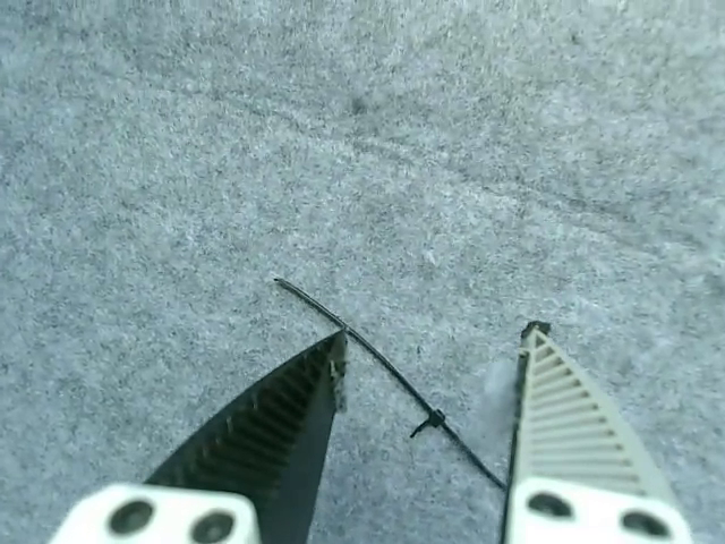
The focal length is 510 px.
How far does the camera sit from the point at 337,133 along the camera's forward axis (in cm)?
17.4

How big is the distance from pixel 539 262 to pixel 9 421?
227mm

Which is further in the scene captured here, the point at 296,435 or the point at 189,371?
the point at 189,371

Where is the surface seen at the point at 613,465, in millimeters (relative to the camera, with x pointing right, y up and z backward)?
(41, -31, -83)

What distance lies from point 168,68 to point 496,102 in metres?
0.116

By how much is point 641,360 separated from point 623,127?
73 mm

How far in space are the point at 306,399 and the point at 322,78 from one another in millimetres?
112

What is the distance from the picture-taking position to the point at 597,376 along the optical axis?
0.548 feet

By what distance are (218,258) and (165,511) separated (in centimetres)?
12.5

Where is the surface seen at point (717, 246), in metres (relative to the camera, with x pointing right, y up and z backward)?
(0.107, 0.008, -0.154)

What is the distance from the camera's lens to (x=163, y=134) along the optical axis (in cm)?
18.8

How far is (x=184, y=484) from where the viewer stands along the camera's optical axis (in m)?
0.082

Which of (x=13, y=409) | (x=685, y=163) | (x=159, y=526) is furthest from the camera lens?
(x=13, y=409)

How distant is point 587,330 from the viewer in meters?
0.165

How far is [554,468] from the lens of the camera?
84 millimetres

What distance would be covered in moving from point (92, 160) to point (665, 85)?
198mm

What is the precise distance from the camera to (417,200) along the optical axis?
17.1cm

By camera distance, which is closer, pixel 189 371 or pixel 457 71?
pixel 457 71

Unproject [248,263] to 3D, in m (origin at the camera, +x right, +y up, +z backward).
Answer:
(-0.042, 0.003, -0.187)

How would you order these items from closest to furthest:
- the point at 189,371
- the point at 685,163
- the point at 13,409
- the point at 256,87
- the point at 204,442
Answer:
the point at 204,442 < the point at 685,163 < the point at 256,87 < the point at 189,371 < the point at 13,409

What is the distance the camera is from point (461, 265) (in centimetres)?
17.1

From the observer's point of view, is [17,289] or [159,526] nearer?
[159,526]

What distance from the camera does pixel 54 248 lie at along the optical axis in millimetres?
204
